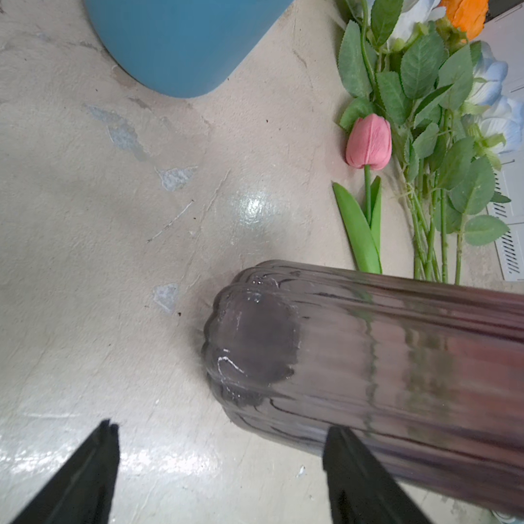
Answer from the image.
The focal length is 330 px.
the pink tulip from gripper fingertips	26 centimetres.
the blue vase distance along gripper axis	12 centimetres.
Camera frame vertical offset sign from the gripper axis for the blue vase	Up.
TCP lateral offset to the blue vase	2 centimetres to the left.
